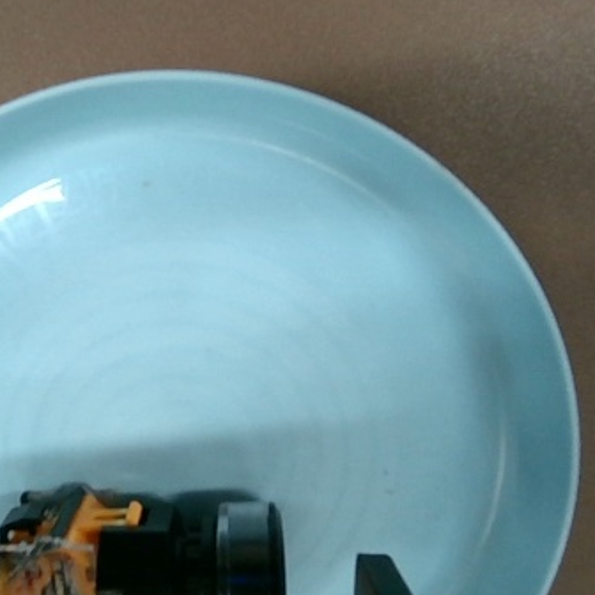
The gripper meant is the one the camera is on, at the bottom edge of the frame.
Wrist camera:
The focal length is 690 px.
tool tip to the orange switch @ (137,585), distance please approx. 1.5cm
